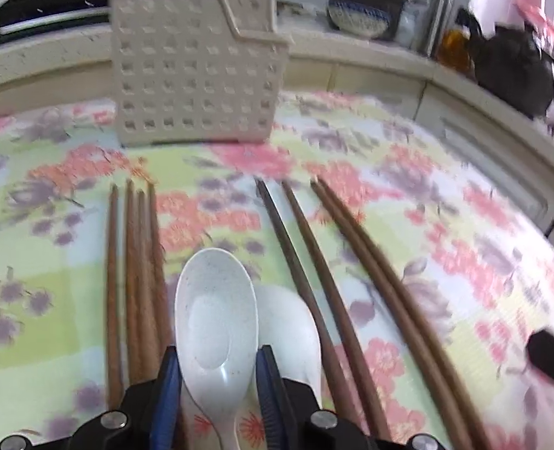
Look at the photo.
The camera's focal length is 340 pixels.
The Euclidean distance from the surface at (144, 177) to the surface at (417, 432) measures 25.0 cm.
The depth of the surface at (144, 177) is 24.6 cm.
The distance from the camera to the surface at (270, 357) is 10.8 cm.
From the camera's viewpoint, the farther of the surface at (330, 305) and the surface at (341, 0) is the surface at (341, 0).
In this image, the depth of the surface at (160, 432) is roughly 6.5 cm.
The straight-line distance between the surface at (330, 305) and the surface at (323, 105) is 35.4 cm.
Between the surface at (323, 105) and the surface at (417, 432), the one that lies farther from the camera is the surface at (323, 105).
